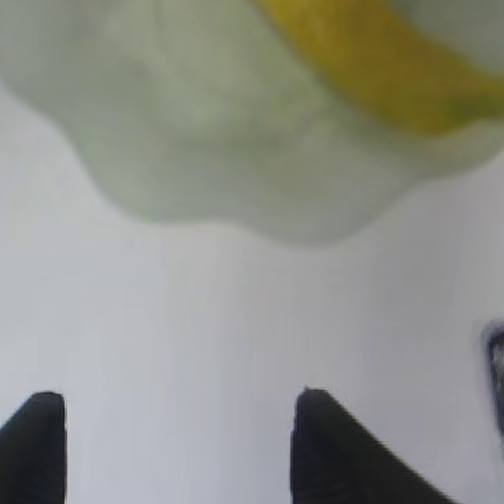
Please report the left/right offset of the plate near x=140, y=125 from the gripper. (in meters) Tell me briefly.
Roughly 0.016 m to the left for the plate.
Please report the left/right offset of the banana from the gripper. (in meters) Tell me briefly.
Roughly 0.074 m to the right for the banana.
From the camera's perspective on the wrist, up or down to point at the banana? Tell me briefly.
Up, as the camera sees it.
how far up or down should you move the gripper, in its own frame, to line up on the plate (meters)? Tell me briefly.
0.025 m up in the tool frame.
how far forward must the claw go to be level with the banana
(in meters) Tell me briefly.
Estimated 0.165 m.
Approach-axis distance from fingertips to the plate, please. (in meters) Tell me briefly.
0.195 m from the fingertips.
